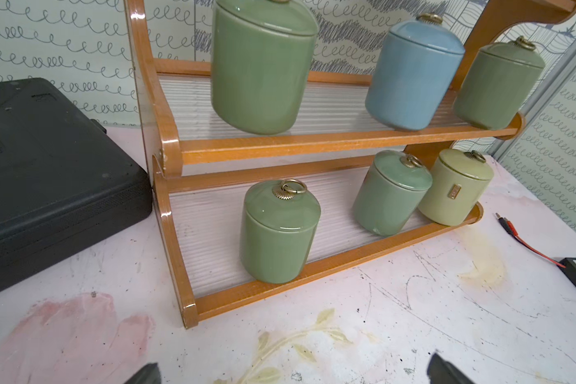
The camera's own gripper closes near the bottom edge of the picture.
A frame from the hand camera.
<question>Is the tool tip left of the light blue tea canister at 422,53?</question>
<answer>yep</answer>
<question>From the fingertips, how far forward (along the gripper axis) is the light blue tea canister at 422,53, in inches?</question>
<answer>8.7 in</answer>
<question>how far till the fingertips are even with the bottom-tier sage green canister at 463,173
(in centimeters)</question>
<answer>31.1 cm</answer>
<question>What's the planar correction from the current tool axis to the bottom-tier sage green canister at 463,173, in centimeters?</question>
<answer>right by 23.2 cm, down by 2.9 cm</answer>
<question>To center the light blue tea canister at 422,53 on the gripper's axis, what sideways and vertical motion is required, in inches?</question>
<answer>right by 4.4 in, up by 4.0 in</answer>
